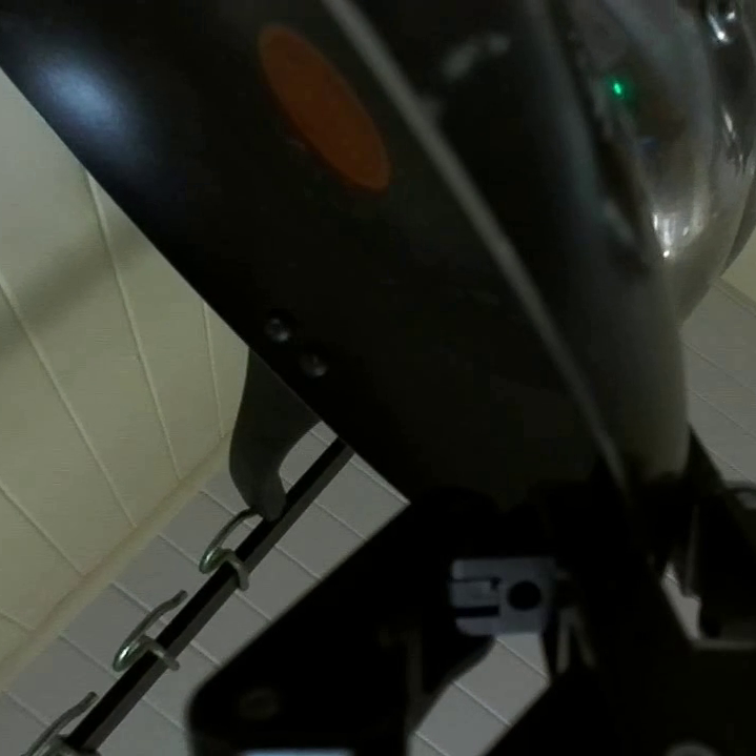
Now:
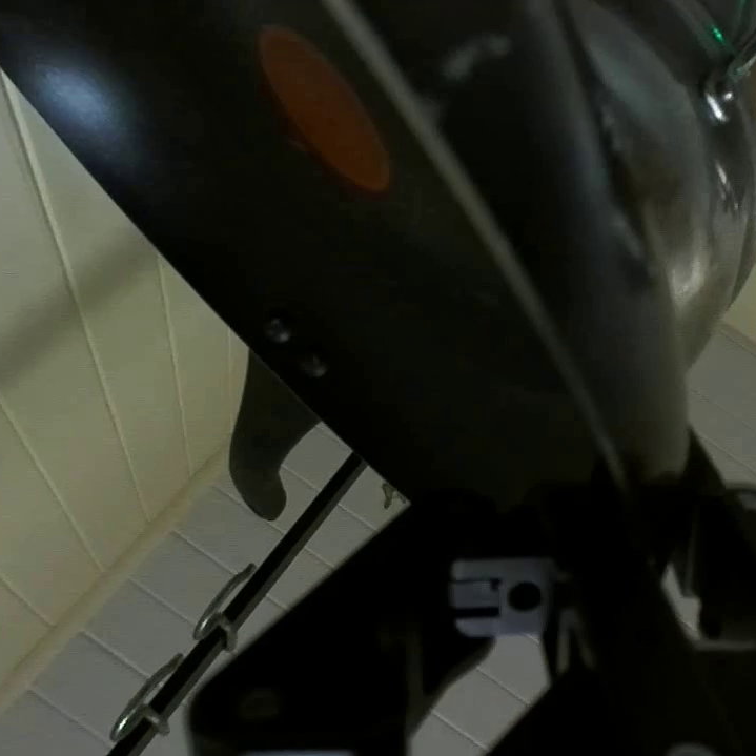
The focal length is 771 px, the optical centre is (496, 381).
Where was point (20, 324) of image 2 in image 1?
[54, 270]
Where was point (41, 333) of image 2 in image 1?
[75, 281]
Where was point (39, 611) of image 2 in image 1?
[72, 560]
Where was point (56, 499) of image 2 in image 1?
[88, 450]
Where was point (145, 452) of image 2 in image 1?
[176, 409]
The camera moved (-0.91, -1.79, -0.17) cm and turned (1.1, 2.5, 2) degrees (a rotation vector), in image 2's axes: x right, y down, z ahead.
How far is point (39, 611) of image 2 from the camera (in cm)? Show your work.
Match in image 1: (72, 560)
Lens distortion: small
Without the rotation = (72, 560) rotated by (-1.1, -2.5, -2) degrees = (32, 596)
Parallax in y = 596 - 611 = -15 px
Pixels from centre = 596 - 381 = 215 px
Depth = (focal length · move down - pixels from centre · move ahead) / parallax = (771 · (-1.79) - 215 · (-0.17)) / (-15) = (-1380.09 - (-36.55)) / (-15) = -1343.54 / (-15) = 89.6 cm
